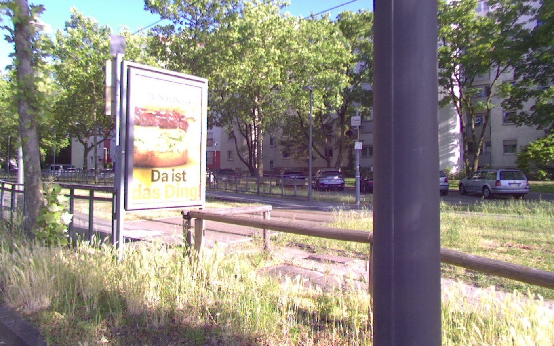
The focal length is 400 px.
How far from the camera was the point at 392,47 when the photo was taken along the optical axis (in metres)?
1.99

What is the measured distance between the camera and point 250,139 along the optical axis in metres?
45.4

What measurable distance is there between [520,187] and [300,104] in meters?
18.3

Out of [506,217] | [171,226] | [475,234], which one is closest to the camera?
[475,234]

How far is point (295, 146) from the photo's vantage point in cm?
4695

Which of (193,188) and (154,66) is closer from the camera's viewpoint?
(154,66)

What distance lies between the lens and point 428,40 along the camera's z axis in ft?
6.37

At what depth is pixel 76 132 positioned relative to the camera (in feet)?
186

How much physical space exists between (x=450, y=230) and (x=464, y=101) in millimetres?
28561

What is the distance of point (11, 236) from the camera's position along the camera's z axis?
22.6 feet

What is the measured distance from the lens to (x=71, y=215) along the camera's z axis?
539 centimetres

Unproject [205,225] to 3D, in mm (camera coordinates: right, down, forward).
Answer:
(-1728, 1214, 9596)

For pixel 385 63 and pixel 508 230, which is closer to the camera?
pixel 385 63

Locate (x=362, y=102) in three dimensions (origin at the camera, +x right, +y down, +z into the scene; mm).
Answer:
(8341, -6689, 39638)

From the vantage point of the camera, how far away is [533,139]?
124 feet

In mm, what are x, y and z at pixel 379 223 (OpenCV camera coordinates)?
(2498, 1185, 10064)

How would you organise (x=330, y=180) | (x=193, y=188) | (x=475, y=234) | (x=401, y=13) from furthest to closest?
(x=330, y=180), (x=475, y=234), (x=193, y=188), (x=401, y=13)

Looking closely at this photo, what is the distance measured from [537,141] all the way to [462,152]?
20.1 ft

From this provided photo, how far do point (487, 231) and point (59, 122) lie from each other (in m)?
46.7

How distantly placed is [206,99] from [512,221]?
7976 millimetres

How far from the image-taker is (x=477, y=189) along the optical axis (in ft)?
70.0

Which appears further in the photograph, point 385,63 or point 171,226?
point 171,226

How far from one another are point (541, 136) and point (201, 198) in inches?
1580
